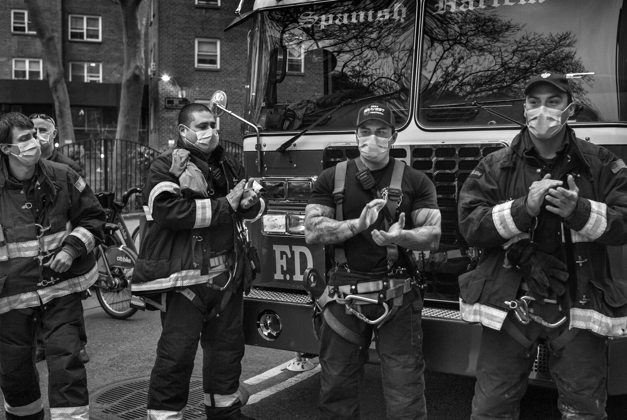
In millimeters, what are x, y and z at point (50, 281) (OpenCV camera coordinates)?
(-1460, 400, 4211)

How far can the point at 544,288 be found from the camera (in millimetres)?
3389

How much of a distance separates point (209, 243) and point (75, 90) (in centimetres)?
3205

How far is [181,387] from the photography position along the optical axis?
4331 millimetres

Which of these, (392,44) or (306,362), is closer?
(392,44)

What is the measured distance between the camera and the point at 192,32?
99.0 feet

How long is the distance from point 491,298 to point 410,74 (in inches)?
64.6

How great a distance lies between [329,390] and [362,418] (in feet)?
3.37

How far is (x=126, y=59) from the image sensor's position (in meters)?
20.4

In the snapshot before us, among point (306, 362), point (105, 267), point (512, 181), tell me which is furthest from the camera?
point (105, 267)

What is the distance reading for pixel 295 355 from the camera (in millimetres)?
6269

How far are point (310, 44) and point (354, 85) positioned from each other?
1.55ft

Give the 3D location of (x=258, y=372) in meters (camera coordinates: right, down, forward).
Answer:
(-0.43, 1.27, 5.88)

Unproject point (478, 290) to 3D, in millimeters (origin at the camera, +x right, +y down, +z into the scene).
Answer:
(783, 381, 3533)

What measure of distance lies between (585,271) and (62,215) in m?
2.88

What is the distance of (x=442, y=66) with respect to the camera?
14.5ft

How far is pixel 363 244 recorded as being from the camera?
3833 millimetres

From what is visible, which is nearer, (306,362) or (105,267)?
(306,362)

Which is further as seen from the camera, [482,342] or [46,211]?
[46,211]

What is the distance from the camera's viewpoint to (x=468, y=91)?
14.3 ft

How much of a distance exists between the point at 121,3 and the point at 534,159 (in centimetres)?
1806

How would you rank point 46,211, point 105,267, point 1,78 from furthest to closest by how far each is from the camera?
point 1,78, point 105,267, point 46,211

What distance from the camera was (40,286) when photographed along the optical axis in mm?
4181
